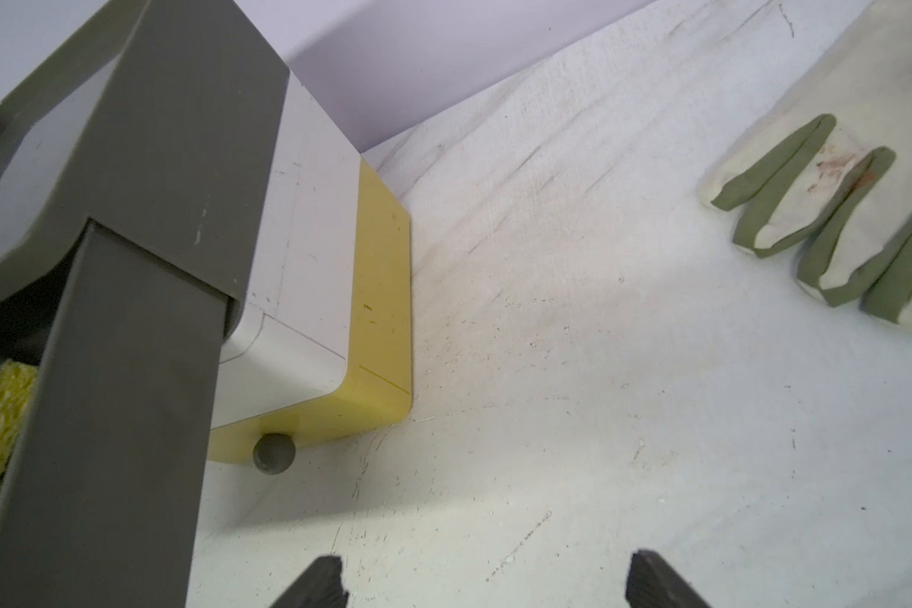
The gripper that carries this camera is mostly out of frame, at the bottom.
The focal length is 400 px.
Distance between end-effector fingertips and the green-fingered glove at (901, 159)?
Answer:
305 mm, roughly.
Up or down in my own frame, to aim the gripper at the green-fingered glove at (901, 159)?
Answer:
It's up.
